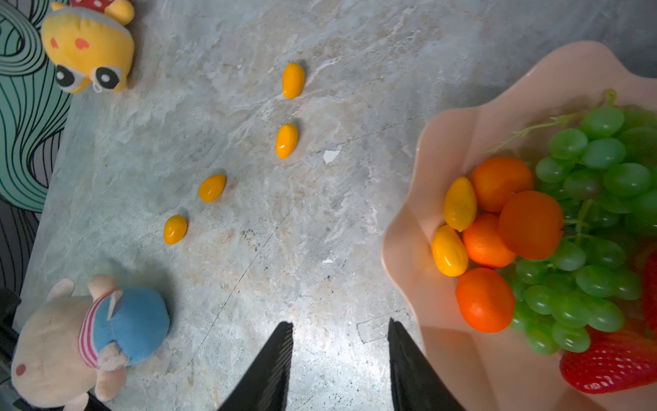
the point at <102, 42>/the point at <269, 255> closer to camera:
point at <269, 255>
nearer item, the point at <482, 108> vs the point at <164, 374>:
point at <482, 108>
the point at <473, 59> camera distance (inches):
9
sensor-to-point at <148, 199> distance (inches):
14
